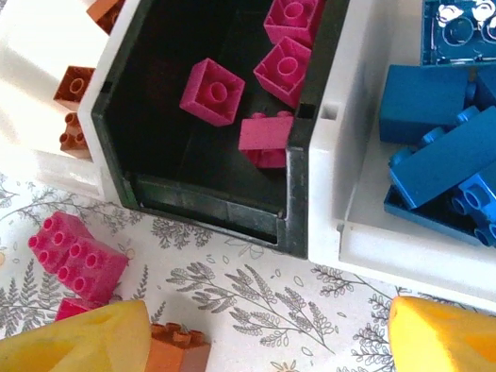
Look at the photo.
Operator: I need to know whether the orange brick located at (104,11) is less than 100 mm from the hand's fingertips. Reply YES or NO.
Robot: NO
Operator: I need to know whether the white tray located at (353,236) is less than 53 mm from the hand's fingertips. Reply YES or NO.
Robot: NO
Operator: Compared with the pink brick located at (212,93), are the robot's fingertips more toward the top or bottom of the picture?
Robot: bottom
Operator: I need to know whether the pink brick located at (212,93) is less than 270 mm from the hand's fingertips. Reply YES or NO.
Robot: YES
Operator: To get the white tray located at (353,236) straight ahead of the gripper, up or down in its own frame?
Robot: down
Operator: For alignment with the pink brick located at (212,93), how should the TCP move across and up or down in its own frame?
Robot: left 34 mm / up 20 mm
